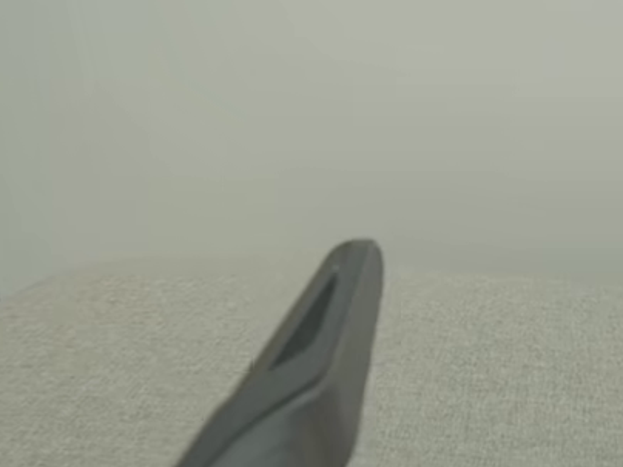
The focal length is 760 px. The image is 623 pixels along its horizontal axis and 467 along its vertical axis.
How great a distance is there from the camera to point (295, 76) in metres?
0.771

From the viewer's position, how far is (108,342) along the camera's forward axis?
43.8 centimetres

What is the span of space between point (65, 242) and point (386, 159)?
15.90 inches

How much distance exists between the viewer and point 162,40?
2.658 ft

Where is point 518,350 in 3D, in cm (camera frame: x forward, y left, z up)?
(37.3, -10.2, -6.0)

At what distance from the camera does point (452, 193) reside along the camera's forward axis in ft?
2.497

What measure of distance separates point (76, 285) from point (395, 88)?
1.140 feet

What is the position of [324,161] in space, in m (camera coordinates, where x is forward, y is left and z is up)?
(0.801, -0.014, 0.074)

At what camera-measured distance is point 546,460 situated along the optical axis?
0.970ft

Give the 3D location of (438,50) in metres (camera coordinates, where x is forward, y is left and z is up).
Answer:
(0.702, -0.115, 0.171)

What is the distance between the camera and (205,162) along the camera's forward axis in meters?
0.855

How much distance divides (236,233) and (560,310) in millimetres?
520

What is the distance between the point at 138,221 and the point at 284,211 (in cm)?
17.4

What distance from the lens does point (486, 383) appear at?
0.351m

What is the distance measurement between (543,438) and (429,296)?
0.144 metres

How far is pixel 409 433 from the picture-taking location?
32.5 cm

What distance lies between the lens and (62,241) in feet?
3.208
